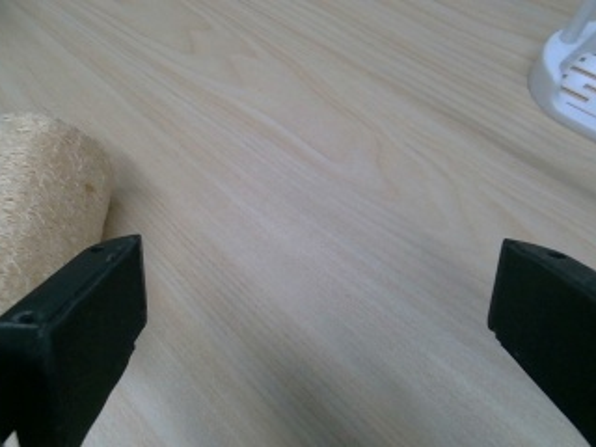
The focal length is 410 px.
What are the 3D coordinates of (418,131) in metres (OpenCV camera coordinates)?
(0.056, -0.043, 0.193)

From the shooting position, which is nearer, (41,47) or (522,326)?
(522,326)

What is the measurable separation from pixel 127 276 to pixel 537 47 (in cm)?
24.4

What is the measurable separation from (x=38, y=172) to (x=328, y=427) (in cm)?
12.6

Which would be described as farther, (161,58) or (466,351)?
(161,58)

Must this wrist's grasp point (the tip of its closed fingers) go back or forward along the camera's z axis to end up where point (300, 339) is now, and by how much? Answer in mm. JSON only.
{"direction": "forward", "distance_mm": 30}

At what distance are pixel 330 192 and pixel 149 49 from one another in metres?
0.144

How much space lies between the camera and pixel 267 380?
0.136 metres

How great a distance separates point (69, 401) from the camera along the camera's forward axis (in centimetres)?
6.0

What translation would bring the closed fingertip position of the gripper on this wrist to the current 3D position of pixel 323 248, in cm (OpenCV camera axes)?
(0.7, 0.4, 4.9)

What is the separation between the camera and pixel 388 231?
6.50 inches

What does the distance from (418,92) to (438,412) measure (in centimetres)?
14.8

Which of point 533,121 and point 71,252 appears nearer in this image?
point 71,252

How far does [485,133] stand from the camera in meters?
0.192

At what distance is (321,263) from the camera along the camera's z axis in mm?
158

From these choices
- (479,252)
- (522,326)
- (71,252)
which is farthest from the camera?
(479,252)

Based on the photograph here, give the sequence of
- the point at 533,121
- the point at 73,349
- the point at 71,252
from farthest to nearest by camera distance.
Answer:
1. the point at 533,121
2. the point at 71,252
3. the point at 73,349

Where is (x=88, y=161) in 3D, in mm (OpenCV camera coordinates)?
(-78, -23, 146)

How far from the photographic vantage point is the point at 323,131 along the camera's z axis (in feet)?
0.637

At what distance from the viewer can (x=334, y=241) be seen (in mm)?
163

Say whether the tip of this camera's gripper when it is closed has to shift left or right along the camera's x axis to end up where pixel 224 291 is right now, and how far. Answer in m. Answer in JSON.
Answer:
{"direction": "left", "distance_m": 0.031}

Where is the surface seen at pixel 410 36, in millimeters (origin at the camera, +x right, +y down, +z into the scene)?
(63, -106, 231)

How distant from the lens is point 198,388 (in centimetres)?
13.5

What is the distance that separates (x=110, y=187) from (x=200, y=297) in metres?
0.058

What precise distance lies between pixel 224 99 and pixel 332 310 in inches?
4.83

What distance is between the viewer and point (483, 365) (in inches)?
5.45

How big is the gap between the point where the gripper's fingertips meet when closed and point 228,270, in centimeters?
5.5
